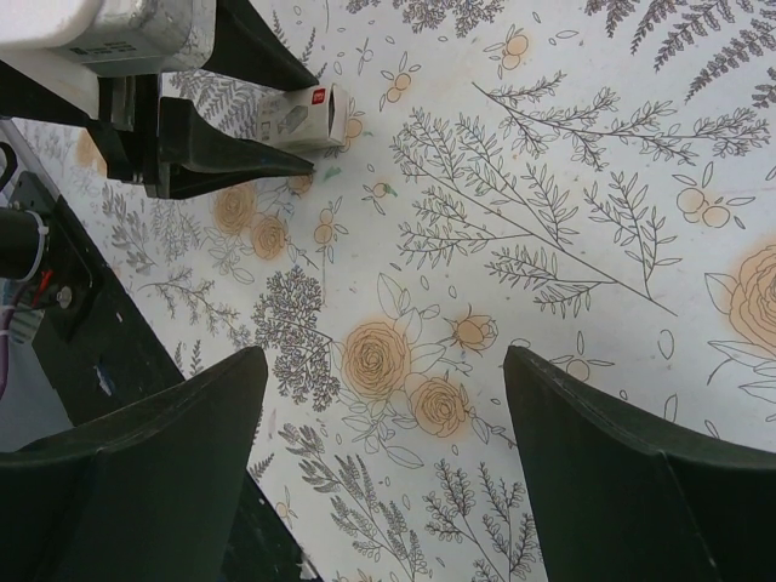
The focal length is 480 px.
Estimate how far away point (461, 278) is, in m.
0.222
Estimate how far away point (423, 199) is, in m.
0.237
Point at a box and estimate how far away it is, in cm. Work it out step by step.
Pixel: (303, 120)
Endpoints: (299, 91), (308, 150)
Size in the image = √((308 − 299)² + (150 − 91)²) = 60 px
Physical size ≈ 3.2 cm
Distance = focal length × physical size / size in the image = 480 × 3.2 / 60 = 25.6 cm
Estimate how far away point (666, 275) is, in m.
0.179
